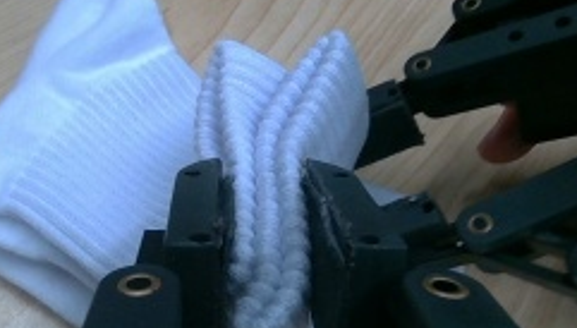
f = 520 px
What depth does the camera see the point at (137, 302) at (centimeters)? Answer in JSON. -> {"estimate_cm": 6.6}
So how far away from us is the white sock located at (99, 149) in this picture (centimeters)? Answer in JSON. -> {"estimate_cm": 12.2}
